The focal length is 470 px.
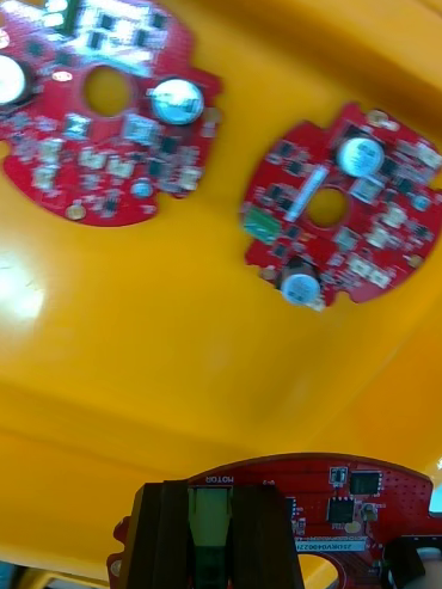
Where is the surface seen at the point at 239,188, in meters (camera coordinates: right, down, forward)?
(0.008, -0.048, 0.210)

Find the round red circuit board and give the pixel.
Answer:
[344, 504]

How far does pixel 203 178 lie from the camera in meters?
0.207

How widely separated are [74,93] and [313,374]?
194 millimetres

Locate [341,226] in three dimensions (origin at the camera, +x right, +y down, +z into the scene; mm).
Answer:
(55, -31, 215)

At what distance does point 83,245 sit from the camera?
0.727 feet

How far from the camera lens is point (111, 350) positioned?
0.259m

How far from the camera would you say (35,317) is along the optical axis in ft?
0.800

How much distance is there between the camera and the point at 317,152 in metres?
0.199

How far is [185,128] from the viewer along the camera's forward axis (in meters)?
0.186

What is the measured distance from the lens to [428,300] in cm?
25.2

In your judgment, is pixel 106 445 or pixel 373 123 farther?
pixel 106 445

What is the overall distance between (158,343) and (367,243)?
121 mm

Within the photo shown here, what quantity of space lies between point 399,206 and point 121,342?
156mm

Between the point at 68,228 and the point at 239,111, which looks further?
the point at 68,228

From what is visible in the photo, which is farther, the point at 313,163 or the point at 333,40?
the point at 313,163

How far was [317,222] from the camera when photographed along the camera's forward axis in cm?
21.6

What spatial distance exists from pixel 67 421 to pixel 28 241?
0.123 m
